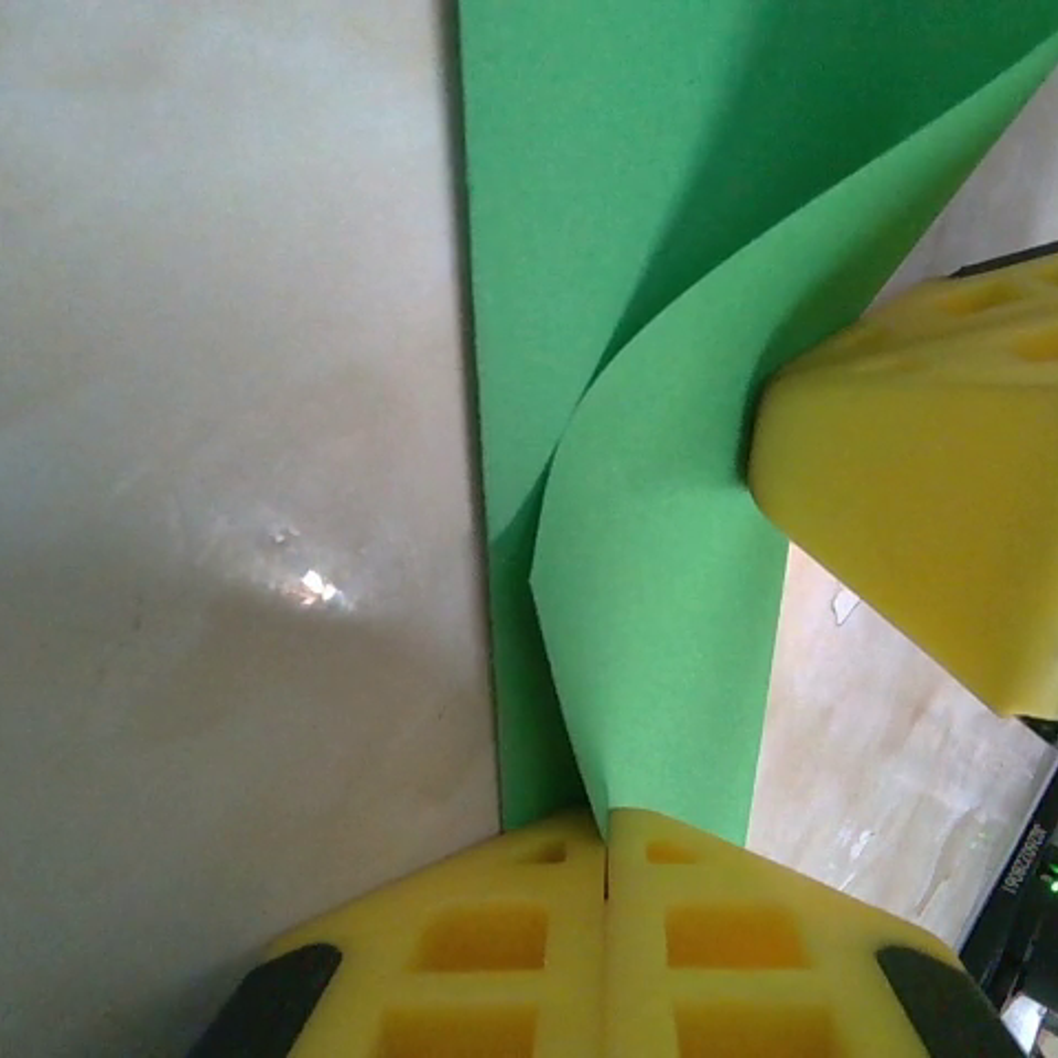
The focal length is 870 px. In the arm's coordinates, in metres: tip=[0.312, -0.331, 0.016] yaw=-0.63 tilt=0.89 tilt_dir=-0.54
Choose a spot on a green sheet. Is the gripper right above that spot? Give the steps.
Green sheet: pixel (704, 177)
Spot straight below the gripper: (583, 840)
Gap right in the image ≈ 0.011 m
Gap up in the image ≈ 0.068 m
Image right, in the arm's axes = (cos(yaw), sin(yaw)) = (cos(-0.63), sin(-0.63)) = (0.808, -0.589)
Image up, in the arm's axes = (-sin(yaw), cos(yaw)) = (0.589, 0.808)
Move = gap right · image right + gap up · image up = 0.011 · (0.808, -0.589) + 0.068 · (0.589, 0.808) = (0.049, 0.048) m
Target = tip + move = (0.312, -0.331) + (0.049, 0.048) = (0.361, -0.283) m
Length of the move = √(0.049² + 0.048²) = 0.069 m
Lined up (within 0.02 m)? 0.069 ≥ 0.02, so no
